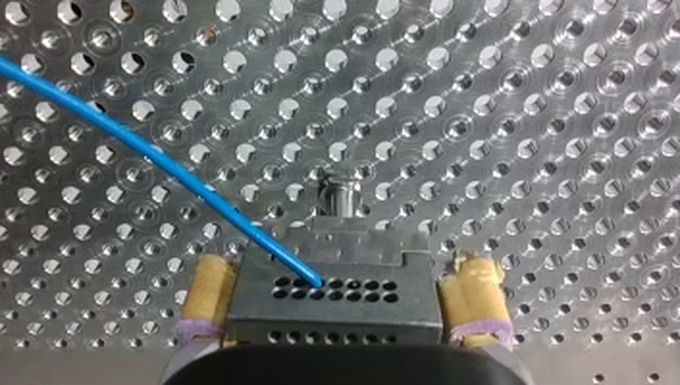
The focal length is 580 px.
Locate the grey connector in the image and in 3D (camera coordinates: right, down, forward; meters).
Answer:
(334,297), at (-0.001, 0.024, 0.135)

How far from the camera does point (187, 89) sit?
23.8 centimetres

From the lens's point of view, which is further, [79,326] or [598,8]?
[79,326]

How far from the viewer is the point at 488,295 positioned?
138mm

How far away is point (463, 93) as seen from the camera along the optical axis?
23.8 centimetres

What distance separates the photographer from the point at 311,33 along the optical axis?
22.7cm

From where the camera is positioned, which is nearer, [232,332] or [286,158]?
[232,332]

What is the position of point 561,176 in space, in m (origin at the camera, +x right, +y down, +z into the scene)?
(0.098, -0.007, 0.258)

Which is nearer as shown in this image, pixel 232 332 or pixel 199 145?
pixel 232 332

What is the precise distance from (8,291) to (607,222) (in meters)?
0.293

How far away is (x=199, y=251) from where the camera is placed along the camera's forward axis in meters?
0.283

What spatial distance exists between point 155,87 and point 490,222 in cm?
15.9

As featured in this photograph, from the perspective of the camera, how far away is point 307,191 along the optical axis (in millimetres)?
262

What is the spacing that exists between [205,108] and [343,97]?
0.191 ft

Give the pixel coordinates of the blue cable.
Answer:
(124,133)

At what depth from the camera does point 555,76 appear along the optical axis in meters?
0.235

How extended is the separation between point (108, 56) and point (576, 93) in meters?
0.189

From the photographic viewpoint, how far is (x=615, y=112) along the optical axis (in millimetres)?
243

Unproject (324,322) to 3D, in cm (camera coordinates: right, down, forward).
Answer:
(-0.3, 2.9, 12.9)
